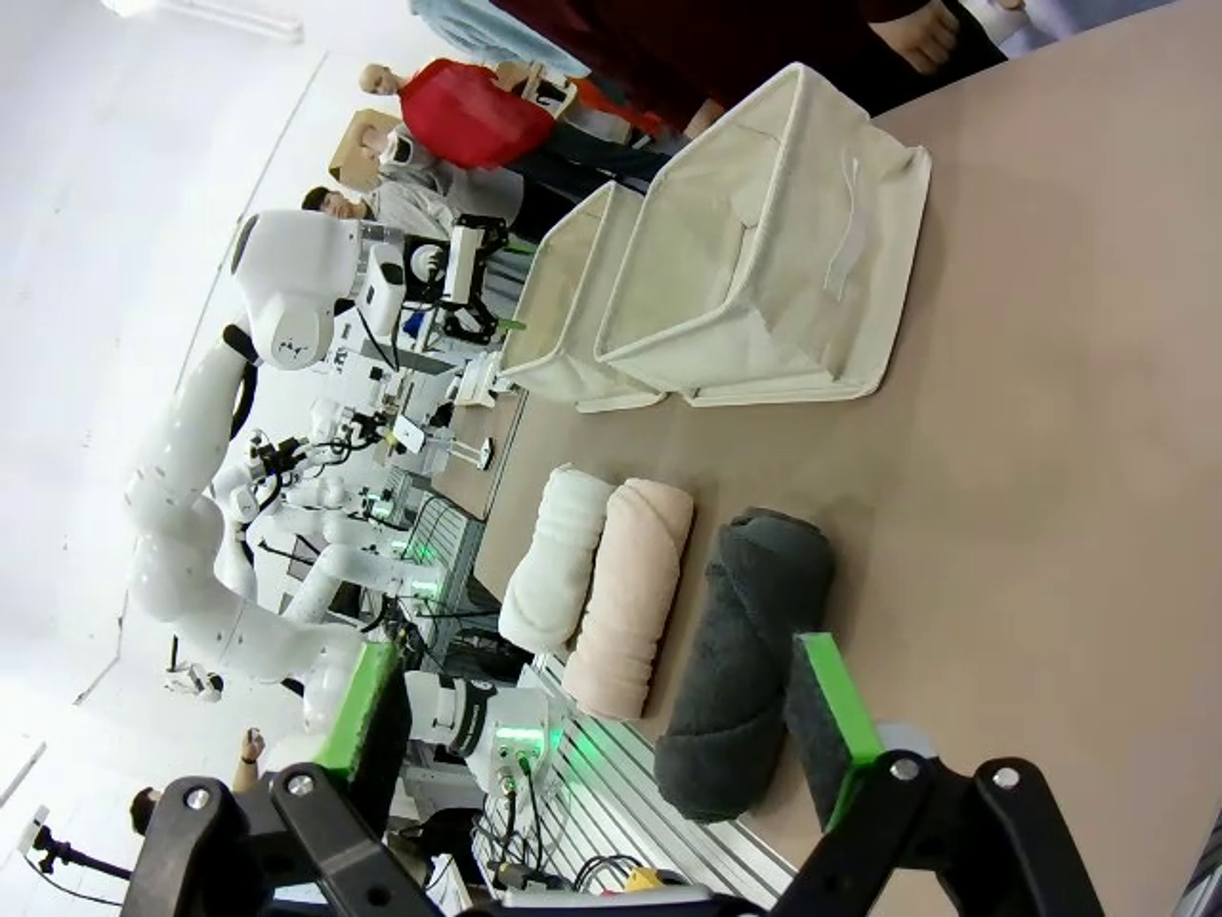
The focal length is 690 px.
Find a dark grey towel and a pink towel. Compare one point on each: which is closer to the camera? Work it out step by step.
Dark grey towel: at (770, 572), depth ≈ 41.8 cm
Pink towel: at (608, 669), depth ≈ 58.7 cm
Depths: 41.8 < 58.7
Answer: dark grey towel
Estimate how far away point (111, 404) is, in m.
3.80
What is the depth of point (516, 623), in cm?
79.7
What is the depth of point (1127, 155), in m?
0.30
